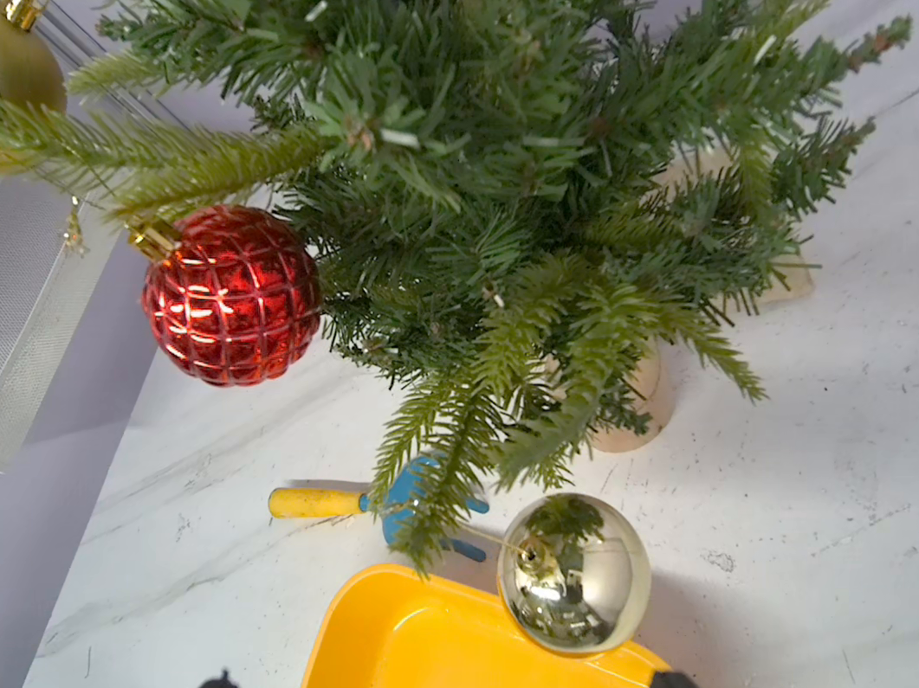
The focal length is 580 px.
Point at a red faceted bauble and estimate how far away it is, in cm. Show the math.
Position in the image: (230, 298)
Opposite edges: (186, 371), (285, 224)
Size in the image = √((285 − 186)² + (371 − 224)²) = 177 px
True size ≈ 5.6 cm
Distance = focal length × true size / size in the image = 580 × 5.6 / 177 = 18.4 cm
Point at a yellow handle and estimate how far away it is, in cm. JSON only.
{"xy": [287, 501], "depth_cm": 53.0}
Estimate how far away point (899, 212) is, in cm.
38.0
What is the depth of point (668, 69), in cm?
18.9
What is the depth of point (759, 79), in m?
0.173
